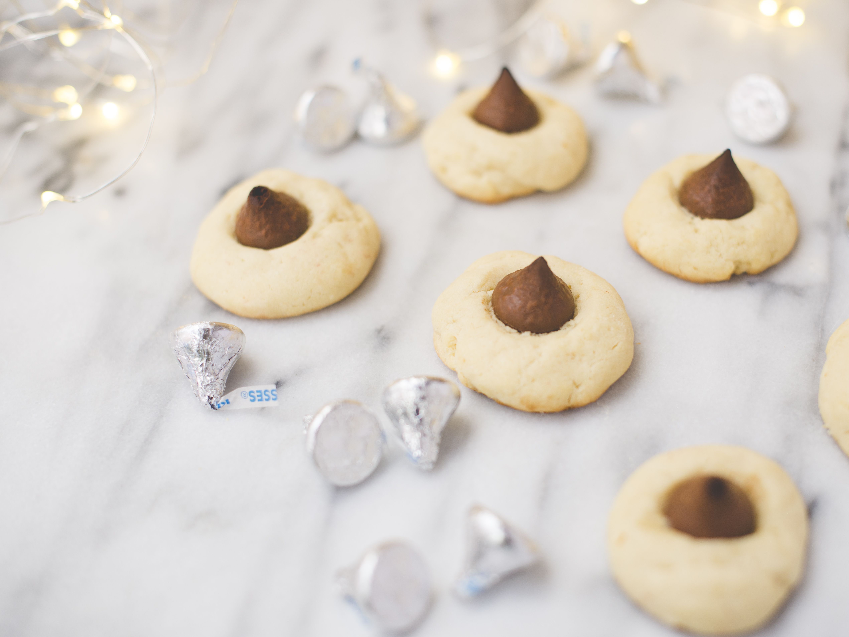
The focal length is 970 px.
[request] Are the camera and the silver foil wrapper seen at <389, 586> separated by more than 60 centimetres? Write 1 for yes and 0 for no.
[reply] 0
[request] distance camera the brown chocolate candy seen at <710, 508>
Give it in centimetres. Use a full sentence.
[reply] The brown chocolate candy seen at <710, 508> has a depth from the camera of 23.3 centimetres.
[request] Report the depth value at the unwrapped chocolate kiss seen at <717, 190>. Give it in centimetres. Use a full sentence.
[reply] Seen from the camera, the unwrapped chocolate kiss seen at <717, 190> lies at a depth of 30.2 centimetres.
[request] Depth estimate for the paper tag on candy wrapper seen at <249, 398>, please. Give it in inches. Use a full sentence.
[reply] Looking through the camera, the paper tag on candy wrapper seen at <249, 398> is about 11.0 inches away.
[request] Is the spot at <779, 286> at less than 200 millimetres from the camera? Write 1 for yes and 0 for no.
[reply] 0
